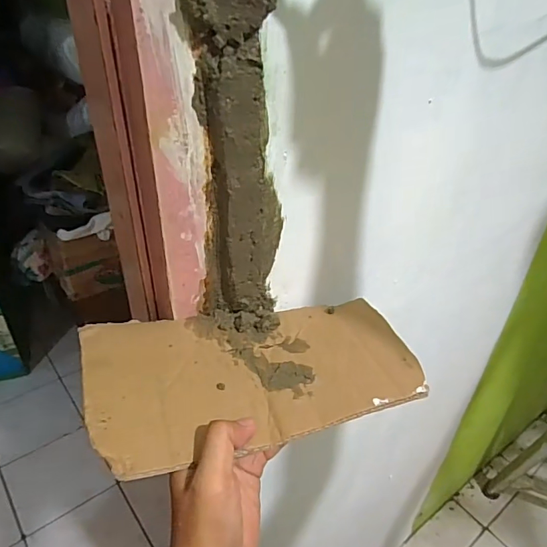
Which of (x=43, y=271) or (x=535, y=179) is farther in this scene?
(x=43, y=271)

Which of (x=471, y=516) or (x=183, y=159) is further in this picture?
(x=471, y=516)

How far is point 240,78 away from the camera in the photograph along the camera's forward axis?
1.008 ft

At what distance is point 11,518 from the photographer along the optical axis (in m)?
1.535

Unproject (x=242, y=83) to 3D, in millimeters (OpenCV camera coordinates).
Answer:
(-21, -127, 310)

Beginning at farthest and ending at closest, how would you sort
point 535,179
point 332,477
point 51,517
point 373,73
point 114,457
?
1. point 51,517
2. point 332,477
3. point 535,179
4. point 373,73
5. point 114,457

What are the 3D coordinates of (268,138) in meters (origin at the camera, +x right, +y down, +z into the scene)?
(-0.003, -0.100, 0.342)

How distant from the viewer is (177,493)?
29.4 centimetres

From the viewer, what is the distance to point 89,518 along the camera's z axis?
5.013 ft

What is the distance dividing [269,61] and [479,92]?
0.283m

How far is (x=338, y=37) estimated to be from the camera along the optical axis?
0.338 m

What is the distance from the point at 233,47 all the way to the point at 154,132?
0.247 feet

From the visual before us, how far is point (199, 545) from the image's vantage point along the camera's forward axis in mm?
277

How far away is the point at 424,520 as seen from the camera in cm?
147.6

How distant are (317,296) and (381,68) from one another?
21.9 cm

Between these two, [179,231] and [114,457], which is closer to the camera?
[114,457]

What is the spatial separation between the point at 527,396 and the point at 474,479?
1.244 feet

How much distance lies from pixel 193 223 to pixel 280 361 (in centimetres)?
13.4

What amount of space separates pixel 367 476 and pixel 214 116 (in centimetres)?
76.7

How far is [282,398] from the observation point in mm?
351

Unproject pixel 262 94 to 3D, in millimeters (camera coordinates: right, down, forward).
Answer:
(-7, -124, 321)

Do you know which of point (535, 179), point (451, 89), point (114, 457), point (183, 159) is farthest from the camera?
point (535, 179)

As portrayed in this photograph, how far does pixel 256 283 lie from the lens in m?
0.411
